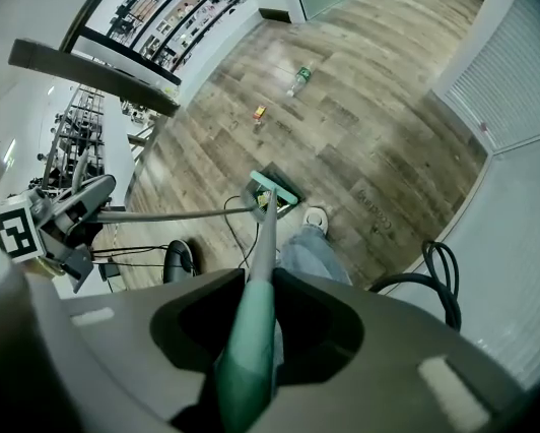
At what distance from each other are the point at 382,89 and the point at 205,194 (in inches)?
44.17

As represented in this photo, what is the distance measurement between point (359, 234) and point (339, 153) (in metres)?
0.36

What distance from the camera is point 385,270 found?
594 mm

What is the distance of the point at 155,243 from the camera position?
3.924ft

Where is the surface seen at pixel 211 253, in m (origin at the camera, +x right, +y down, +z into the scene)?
(-0.365, 0.240, 0.933)

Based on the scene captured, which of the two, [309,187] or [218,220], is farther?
[218,220]

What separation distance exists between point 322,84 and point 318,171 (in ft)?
1.48

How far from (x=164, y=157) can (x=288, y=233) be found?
1.15m

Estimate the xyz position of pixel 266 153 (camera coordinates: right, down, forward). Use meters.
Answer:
(-0.016, -0.315, 0.734)

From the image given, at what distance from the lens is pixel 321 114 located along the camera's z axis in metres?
0.61

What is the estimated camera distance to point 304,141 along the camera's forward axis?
2.167ft

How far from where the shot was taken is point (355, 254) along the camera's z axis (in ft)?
2.09

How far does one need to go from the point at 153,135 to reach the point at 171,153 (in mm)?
418

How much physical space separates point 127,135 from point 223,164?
330.2 centimetres

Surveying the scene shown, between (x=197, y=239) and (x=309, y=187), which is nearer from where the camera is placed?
(x=309, y=187)

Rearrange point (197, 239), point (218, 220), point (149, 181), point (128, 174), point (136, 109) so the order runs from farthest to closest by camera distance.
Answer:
point (136, 109), point (128, 174), point (149, 181), point (197, 239), point (218, 220)

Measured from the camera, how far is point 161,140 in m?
1.06

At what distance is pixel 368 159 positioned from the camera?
57.0 cm

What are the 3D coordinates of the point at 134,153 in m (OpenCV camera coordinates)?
(-2.592, -1.123, 2.167)

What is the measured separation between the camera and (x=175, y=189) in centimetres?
101.8

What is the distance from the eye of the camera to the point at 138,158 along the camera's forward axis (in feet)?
7.10

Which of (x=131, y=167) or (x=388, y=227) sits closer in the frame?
(x=388, y=227)

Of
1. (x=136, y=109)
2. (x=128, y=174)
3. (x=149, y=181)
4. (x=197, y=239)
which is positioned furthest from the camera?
(x=136, y=109)
